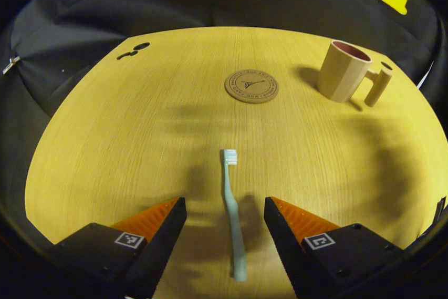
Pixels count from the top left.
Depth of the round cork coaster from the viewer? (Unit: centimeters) 28.4 cm.
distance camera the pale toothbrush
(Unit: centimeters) 20.2 cm.
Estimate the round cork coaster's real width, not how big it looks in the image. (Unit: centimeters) 9.4 cm.
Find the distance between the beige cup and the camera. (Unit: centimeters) 19.9 cm.
